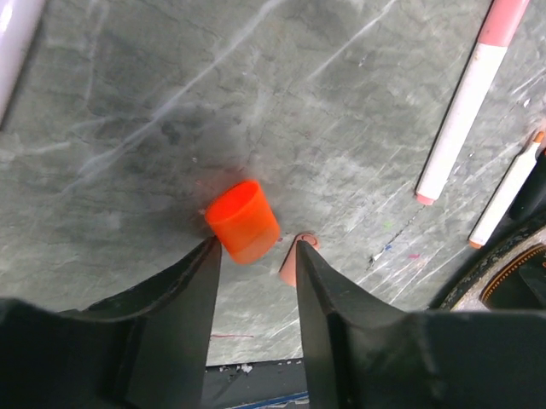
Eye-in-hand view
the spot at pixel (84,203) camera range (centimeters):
12
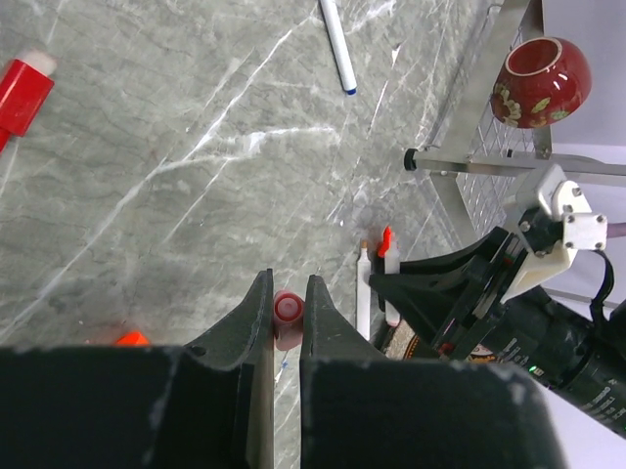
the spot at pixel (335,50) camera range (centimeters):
27
